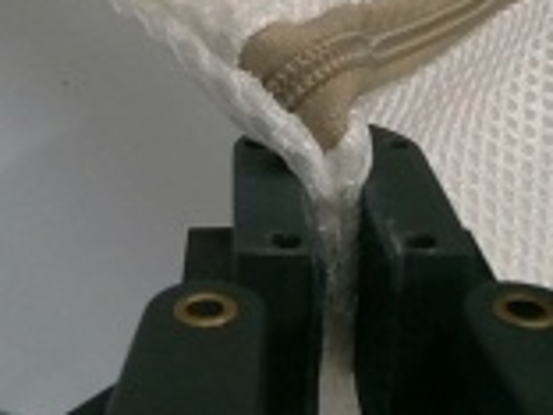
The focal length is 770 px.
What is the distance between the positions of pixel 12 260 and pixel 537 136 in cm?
10.4

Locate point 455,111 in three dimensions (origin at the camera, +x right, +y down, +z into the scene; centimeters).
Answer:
(3.3, -1.8, 14.5)

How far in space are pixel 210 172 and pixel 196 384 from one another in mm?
98

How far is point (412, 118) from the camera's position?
0.444 ft

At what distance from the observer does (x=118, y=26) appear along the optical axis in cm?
16.4

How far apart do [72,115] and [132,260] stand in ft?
0.11

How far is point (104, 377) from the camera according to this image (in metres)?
0.13

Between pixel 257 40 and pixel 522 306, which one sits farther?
pixel 257 40

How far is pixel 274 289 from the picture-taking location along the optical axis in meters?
0.08

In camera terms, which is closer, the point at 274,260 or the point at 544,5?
the point at 274,260

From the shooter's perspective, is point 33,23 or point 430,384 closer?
point 430,384

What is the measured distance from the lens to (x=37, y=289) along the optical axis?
0.13 metres

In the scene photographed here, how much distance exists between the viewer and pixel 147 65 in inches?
6.39

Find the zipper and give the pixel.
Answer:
(448, 8)

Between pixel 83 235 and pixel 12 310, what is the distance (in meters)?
0.02

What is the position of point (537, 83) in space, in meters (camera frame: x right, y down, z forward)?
(0.055, -0.026, 0.164)

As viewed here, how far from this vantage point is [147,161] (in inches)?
5.94

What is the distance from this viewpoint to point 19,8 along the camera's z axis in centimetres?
15.5
